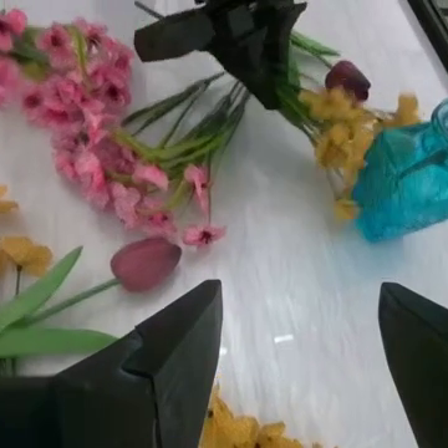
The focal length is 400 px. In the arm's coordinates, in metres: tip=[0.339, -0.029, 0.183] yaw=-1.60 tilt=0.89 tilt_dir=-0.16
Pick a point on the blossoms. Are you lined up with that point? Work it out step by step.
Blossoms: at (345, 125)
Spot straight below the gripper: (238, 388)
Offset right in the picture: about 0.069 m
Offset up in the picture: about 0.181 m
Picture right, in the arm's axes = (cos(yaw), sin(yaw)) = (cos(-1.60), sin(-1.60)) = (-0.029, -1.000)
Picture up, in the arm's axes = (-sin(yaw), cos(yaw)) = (1.000, -0.029)
Move = offset right * picture right + offset up * picture up = 0.069 * (-0.029, -1.000) + 0.181 * (1.000, -0.029) = (0.179, -0.074) m
New position = tip + move = (0.339, -0.029) + (0.179, -0.074) = (0.518, -0.103) m
Length of the move = sqrt(0.179^2 + (-0.074)^2) = 0.194 m
Lined up (within 0.02 m)? 0.194 >= 0.02, so no
